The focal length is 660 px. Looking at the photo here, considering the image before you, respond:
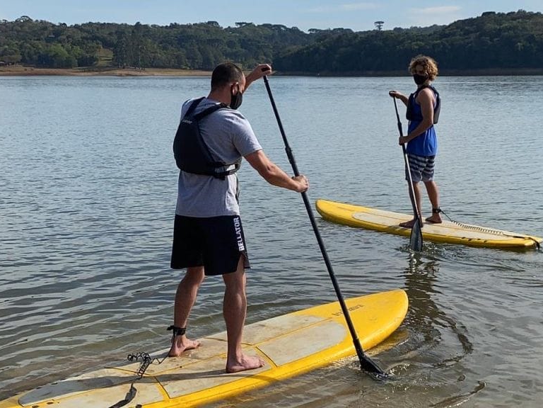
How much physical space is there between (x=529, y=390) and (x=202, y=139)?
3.26 meters

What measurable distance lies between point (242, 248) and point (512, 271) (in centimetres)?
482

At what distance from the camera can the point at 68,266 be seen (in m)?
8.93

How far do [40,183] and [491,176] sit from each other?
429 inches

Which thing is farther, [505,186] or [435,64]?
[505,186]

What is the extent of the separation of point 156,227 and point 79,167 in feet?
26.5

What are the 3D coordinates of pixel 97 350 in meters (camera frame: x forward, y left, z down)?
(6.27, 1.64, 1.38)

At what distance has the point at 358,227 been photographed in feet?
36.0

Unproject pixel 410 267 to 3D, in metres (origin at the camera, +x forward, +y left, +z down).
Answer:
(8.87, -1.86, 0.85)

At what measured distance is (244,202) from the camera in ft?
44.6

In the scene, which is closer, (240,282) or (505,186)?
(240,282)

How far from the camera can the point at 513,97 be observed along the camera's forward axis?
169 ft

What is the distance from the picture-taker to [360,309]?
6516mm

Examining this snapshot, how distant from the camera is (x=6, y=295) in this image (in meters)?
7.76

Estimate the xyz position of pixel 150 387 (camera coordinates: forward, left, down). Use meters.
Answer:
(4.92, 0.90, 1.35)

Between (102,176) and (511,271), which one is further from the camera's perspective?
(102,176)

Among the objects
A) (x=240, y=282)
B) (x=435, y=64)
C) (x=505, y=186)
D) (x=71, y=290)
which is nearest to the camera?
(x=240, y=282)

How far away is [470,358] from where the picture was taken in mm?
5953

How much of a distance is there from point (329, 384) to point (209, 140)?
2206mm

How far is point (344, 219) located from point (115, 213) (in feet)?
14.1

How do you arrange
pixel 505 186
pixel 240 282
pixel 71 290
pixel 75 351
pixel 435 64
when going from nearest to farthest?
pixel 240 282
pixel 75 351
pixel 71 290
pixel 435 64
pixel 505 186

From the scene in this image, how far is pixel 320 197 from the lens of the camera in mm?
14503

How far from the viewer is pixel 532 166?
58.7 ft
